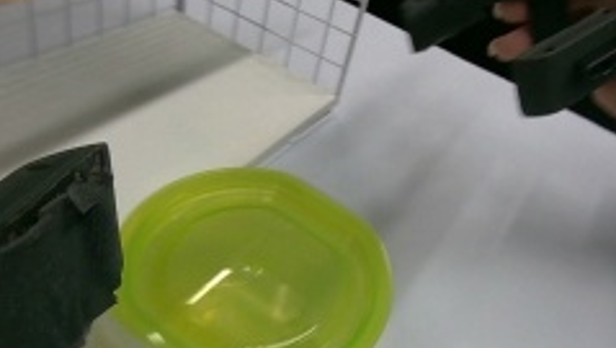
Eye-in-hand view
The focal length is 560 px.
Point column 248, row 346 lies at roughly 8 in from the camera.
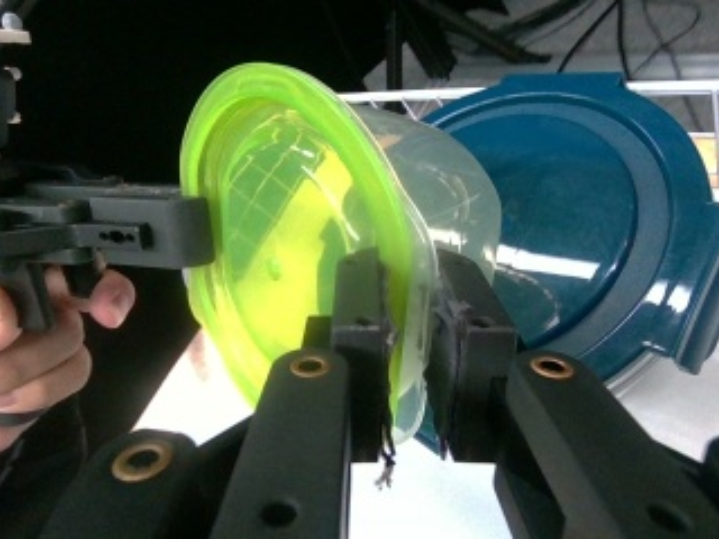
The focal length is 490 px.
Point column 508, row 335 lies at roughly 3 in from the camera.
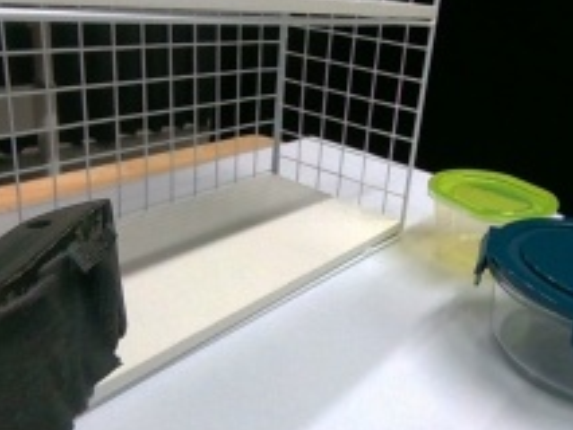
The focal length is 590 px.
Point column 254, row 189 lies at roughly 22 in from the camera.
